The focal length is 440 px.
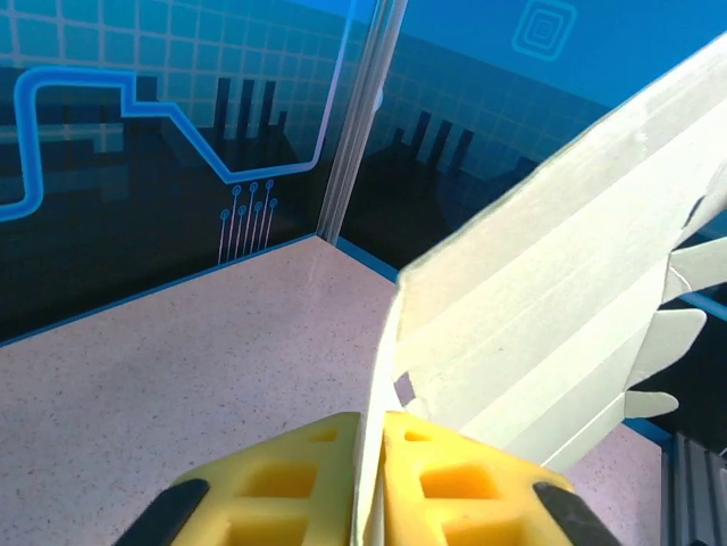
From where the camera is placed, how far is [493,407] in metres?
0.17

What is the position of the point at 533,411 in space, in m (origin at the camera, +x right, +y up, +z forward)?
(0.075, -0.062, 0.195)

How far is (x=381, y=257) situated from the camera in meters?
0.93

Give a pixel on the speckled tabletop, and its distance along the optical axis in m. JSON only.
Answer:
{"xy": [170, 387], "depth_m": 0.510}

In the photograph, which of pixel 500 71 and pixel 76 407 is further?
pixel 500 71

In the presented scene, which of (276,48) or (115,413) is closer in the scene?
(115,413)

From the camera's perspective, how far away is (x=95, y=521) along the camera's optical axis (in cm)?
37.3

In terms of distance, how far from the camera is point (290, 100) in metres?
0.70

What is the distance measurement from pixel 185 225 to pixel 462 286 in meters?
0.63

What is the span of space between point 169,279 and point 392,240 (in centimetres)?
42.9

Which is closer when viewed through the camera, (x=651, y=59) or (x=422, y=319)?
(x=422, y=319)

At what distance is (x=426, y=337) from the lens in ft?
0.34

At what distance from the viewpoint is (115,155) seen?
515 millimetres

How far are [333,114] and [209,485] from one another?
81.2 centimetres

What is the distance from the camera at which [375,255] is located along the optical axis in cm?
94.0

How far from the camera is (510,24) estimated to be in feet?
2.21

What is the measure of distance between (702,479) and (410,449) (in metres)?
0.78

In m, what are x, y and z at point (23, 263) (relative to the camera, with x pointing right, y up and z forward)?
(-0.379, 0.010, 0.488)

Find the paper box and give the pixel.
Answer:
[545, 330]
